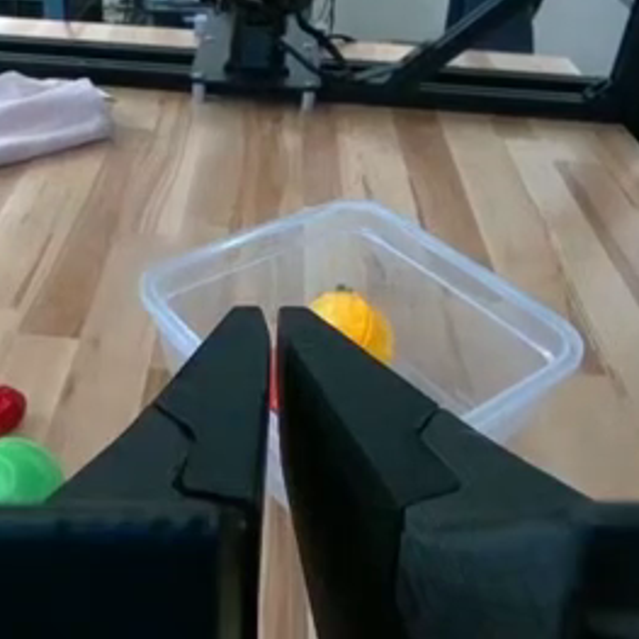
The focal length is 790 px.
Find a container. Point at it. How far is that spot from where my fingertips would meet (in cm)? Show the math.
Where the fingertips would meet: at (285, 348), depth ≈ 11.0 cm
Container: at (489, 348), depth ≈ 42.0 cm
Ahead = object depth − fingertip depth = 42.0 − 11.0 = 31.0 cm
Right of the fingertips ≈ 13.8 cm
Down from the fingertips ≈ 5.5 cm
Distance = √(ahead² + right² + down²) = √(31.0² + 13.8² + 5.5²) = 34.4 cm
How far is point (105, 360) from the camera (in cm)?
45.7
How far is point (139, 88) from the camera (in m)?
0.793
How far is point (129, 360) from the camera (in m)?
0.458
